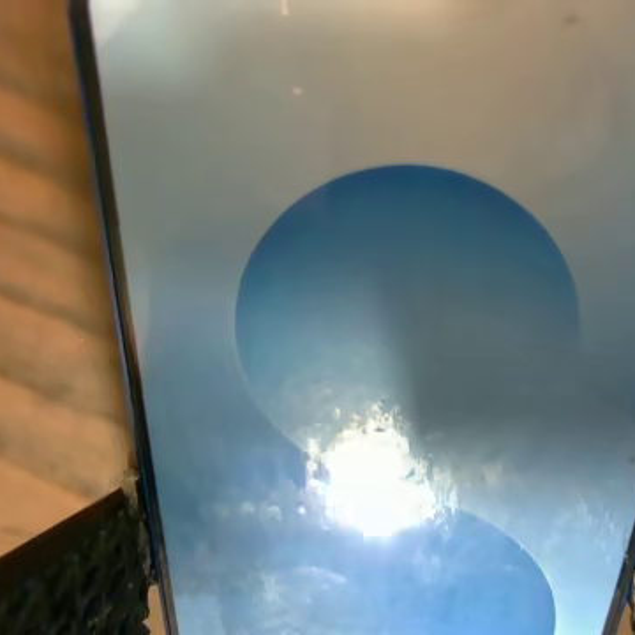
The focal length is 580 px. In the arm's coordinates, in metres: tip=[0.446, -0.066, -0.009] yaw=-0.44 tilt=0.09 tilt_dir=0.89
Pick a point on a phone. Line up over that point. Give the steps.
Phone: pixel (410, 318)
Going straight down, the gripper lands at: (390, 520)
Error right in the image ~ 0.002 m
Error up in the image ~ 0.038 m
Image right, in the arm's axes = (cos(yaw), sin(yaw)) = (cos(-0.44), sin(-0.44)) = (0.905, -0.426)
Image up, in the arm's axes = (-sin(yaw), cos(yaw)) = (0.426, 0.905)
Move = error right * image right + error up * image up = 0.002 * (0.905, -0.426) + 0.038 * (0.426, 0.905) = (0.018, 0.034) m
New position = tip + move = (0.446, -0.066) + (0.018, 0.034) = (0.464, -0.032) m
Distance to move = sqrt(0.018**2 + 0.034**2) = 0.038 m
Lined up before the move (within 0.02 m)? 0.038 >= 0.02, so no
